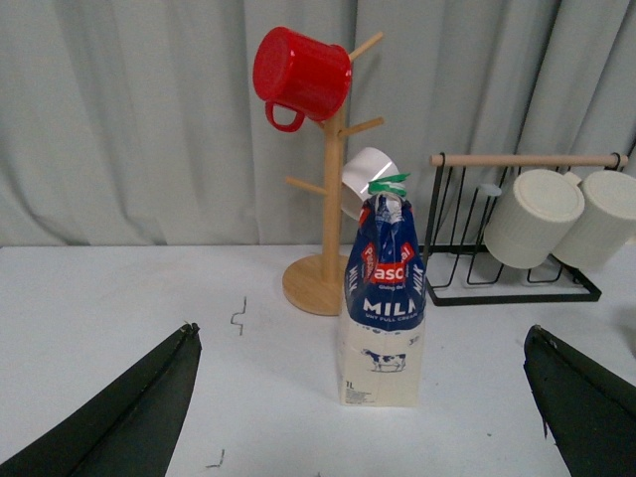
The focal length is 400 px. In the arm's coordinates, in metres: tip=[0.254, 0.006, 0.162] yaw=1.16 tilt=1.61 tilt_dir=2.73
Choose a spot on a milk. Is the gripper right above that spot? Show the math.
Milk: at (385, 299)
Going straight down, the gripper lands: below the image
Gap right in the image ≈ 0.048 m
Gap up in the image ≈ 0.168 m
Image right, in the arm's axes = (cos(yaw), sin(yaw)) = (cos(1.16), sin(1.16)) = (0.399, 0.917)
Image up, in the arm's axes = (-sin(yaw), cos(yaw)) = (-0.917, 0.399)
Move = gap right × image right + gap up × image up = 0.048 × (0.399, 0.917) + 0.168 × (-0.917, 0.399) = (-0.135, 0.111) m
Target = tip + move = (0.254, 0.006) + (-0.135, 0.111) = (0.119, 0.117) m
Length of the move = √((-0.135)² + 0.111²) = 0.175 m
Lined up (within 0.02 m)? 0.175 ≥ 0.02, so no
